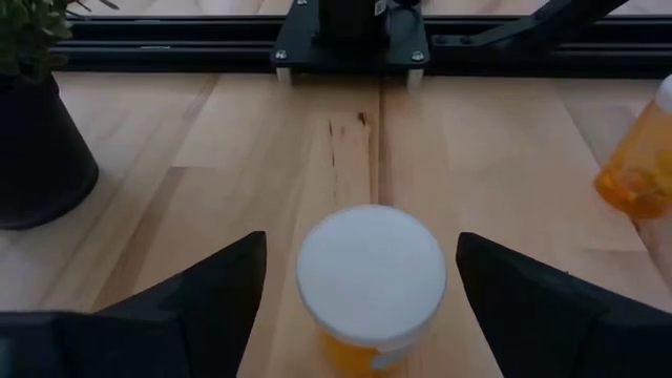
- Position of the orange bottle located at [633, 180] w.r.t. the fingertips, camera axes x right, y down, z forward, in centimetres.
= [14.7, -2.5, 6.9]
